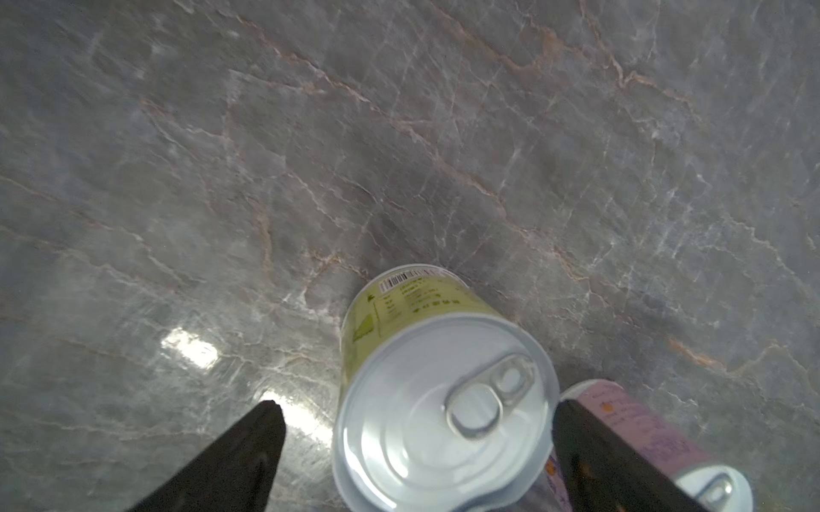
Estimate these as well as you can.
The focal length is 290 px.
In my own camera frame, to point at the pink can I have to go down.
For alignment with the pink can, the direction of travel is right.
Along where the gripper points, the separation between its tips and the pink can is 0.3 inches.
